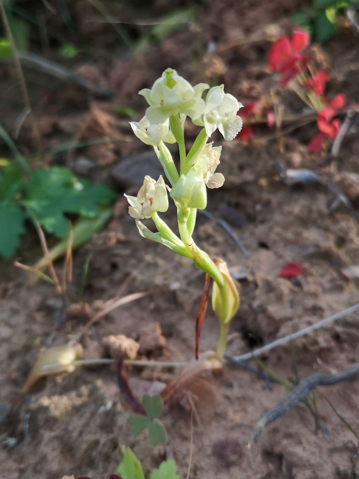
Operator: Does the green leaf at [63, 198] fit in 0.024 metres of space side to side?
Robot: No.
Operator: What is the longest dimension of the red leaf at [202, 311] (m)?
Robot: Roughly 0.032 metres.
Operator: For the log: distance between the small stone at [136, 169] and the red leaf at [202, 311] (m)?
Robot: Roughly 0.147 metres.
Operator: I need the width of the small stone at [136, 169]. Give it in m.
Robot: Roughly 0.019 metres.
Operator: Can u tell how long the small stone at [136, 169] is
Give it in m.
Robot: Roughly 0.030 metres.
